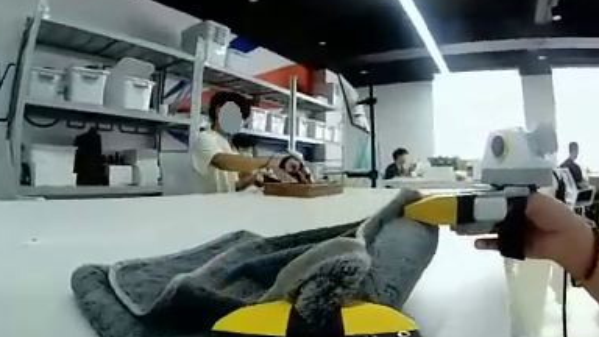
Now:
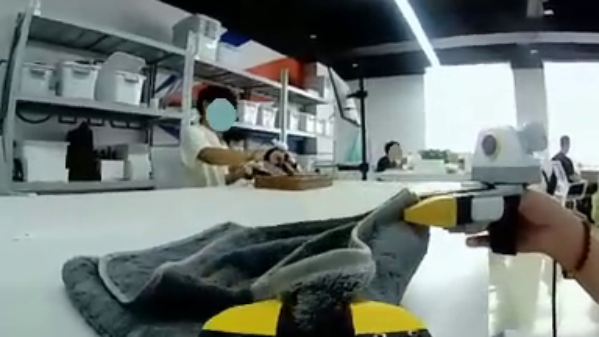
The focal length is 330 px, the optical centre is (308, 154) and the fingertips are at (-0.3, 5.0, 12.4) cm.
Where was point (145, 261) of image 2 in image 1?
[156, 269]
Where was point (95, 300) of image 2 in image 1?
[106, 309]
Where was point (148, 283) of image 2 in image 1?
[164, 295]
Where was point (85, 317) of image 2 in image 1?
[95, 328]
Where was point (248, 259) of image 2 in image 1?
[259, 269]
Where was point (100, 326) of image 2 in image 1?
out of view
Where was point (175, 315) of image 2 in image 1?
[190, 329]
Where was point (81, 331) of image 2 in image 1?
out of view
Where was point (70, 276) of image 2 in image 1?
[80, 285]
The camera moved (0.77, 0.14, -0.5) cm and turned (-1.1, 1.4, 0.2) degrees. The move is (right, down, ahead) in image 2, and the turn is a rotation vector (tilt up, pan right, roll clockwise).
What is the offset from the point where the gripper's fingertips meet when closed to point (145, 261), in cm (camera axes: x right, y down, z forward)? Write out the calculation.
Match in image 1: (156, 269)
Lens distortion: too large to triangulate
Depth by eye ~ 29.4 cm
Right of the camera ~ -16.5 cm
Down from the camera ~ 10.9 cm
From the fingertips = (right, down, depth) - fingertips = (-16.5, 10.9, 29.4) - (-0.3, 5.0, 12.4) = (-16.2, 5.9, 17.0) cm
Between the fingers? no
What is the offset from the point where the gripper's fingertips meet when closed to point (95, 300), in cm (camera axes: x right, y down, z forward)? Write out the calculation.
Match in image 1: (106, 309)
Lens distortion: too large to triangulate
Depth by eye ~ 19.9 cm
Right of the camera ~ -16.5 cm
Down from the camera ~ 11.4 cm
From the fingertips = (right, down, depth) - fingertips = (-16.5, 11.4, 19.9) - (-0.3, 5.0, 12.4) = (-16.2, 6.4, 7.5) cm
Between the fingers? no
